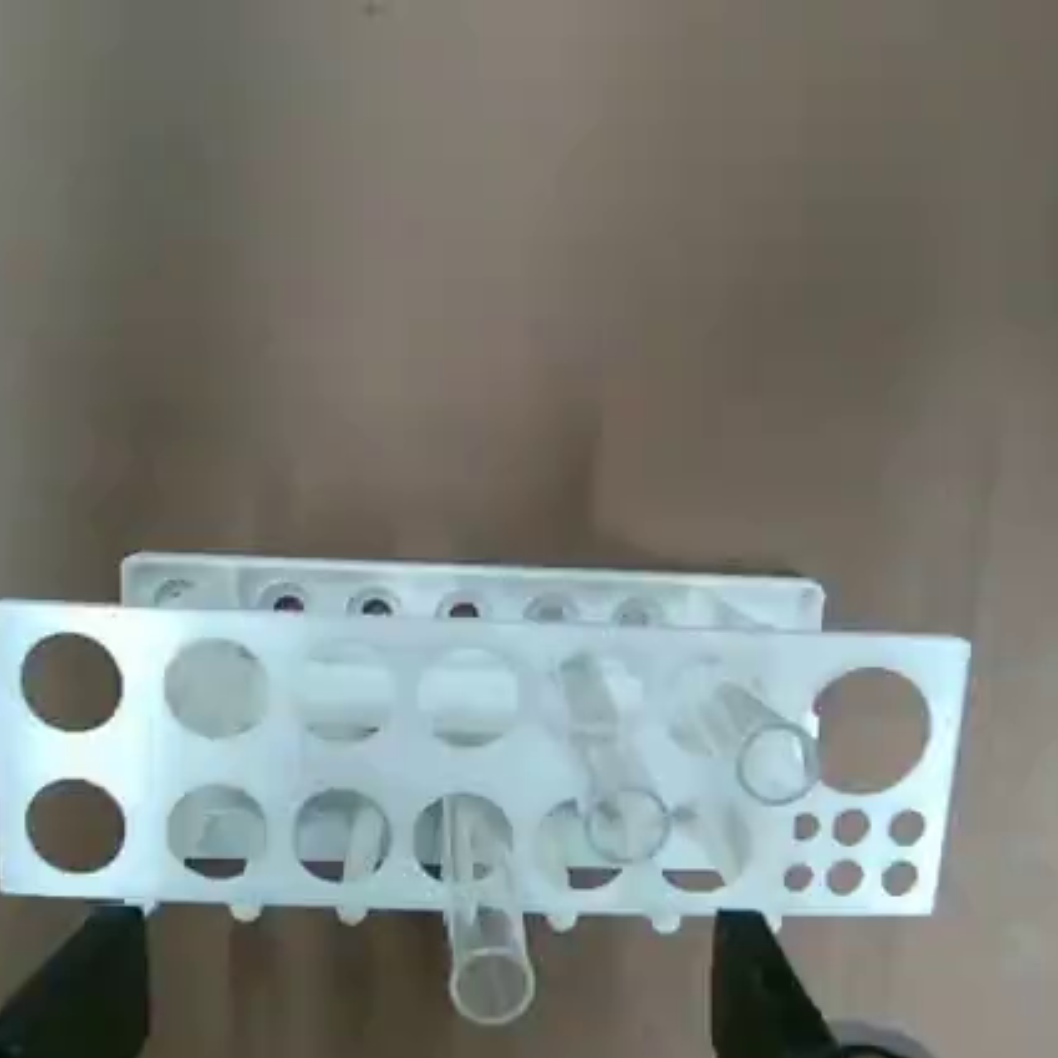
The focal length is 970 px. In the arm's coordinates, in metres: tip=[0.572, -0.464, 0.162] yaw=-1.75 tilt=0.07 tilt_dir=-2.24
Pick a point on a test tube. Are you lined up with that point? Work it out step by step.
Test tube: at (474, 884)
Spot straight below the gripper: (437, 791)
Offset right in the picture ≈ 0.007 m
Offset up in the picture ≈ -0.018 m
Picture right, in the arm's axes = (cos(yaw), sin(yaw)) = (cos(-1.75), sin(-1.75)) = (-0.178, -0.984)
Picture up, in the arm's axes = (-sin(yaw), cos(yaw)) = (0.984, -0.178)
Move = offset right * picture right + offset up * picture up = 0.007 * (-0.178, -0.984) + (-0.018) * (0.984, -0.178) = (-0.019, -0.004) m
Target = tip + move = (0.572, -0.464) + (-0.019, -0.004) = (0.553, -0.468) m
Distance to move = sqrt((-0.019)^2 + (-0.004)^2) = 0.019 m
Lined up (within 0.02 m)? 0.019 < 0.02, so yes
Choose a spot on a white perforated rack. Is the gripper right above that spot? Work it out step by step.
White perforated rack: at (319, 748)
Spot straight below the gripper: (437, 791)
Offset right in the picture ≈ -0.026 m
Offset up in the picture ≈ 0.010 m
Picture right, in the arm's axes = (cos(yaw), sin(yaw)) = (cos(-1.75), sin(-1.75)) = (-0.178, -0.984)
Picture up, in the arm's axes = (-sin(yaw), cos(yaw)) = (0.984, -0.178)
Move = offset right * picture right + offset up * picture up = -0.026 * (-0.178, -0.984) + 0.010 * (0.984, -0.178) = (0.014, 0.024) m
Target = tip + move = (0.572, -0.464) + (0.014, 0.024) = (0.586, -0.440) m
Distance to move = sqrt(0.014^2 + 0.024^2) = 0.028 m
Lined up (within 0.02 m)? 0.028 >= 0.02, so no
